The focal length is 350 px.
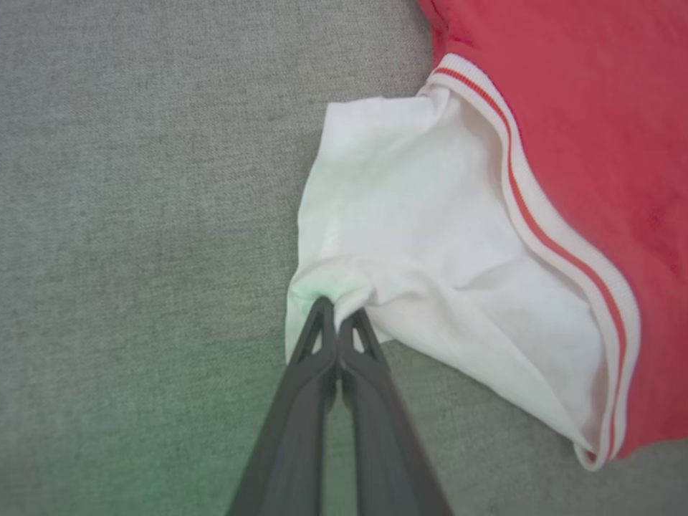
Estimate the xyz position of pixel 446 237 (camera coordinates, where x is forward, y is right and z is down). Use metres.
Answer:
(0.118, 0.034, -0.007)

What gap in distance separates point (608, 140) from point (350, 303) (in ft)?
0.423

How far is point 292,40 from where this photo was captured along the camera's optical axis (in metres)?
0.142

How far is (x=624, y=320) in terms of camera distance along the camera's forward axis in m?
0.114

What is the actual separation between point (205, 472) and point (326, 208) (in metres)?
0.085

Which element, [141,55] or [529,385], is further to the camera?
[141,55]

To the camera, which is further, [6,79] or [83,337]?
[6,79]

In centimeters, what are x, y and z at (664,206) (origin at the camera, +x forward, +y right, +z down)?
(13.4, 12.6, -2.0)

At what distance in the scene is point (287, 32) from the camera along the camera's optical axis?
14.3 centimetres

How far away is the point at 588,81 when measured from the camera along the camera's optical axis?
145mm

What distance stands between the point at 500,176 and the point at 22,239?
0.532 ft

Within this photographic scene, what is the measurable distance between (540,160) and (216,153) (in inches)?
4.61

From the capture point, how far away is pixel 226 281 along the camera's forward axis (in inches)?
4.43

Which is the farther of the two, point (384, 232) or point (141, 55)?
point (141, 55)

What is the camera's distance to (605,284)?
0.380 ft

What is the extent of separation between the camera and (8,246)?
110 mm

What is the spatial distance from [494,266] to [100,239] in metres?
0.129

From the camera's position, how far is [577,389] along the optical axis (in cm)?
11.2

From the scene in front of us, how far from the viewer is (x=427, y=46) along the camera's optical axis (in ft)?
0.477

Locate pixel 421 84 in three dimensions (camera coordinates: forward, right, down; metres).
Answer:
(0.139, 0.031, -0.070)

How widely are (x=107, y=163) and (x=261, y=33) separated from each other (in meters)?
0.080
